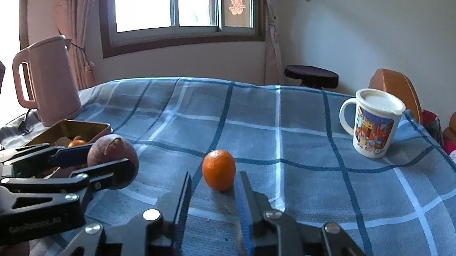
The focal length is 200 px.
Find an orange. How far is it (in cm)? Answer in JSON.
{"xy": [219, 169], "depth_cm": 20.7}
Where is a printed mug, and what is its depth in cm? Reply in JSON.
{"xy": [378, 114], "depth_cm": 21.5}
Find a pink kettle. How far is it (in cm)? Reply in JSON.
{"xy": [56, 100], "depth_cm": 39.4}
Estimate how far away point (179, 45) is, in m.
1.456
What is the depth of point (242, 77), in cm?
214.0
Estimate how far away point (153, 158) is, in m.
0.280
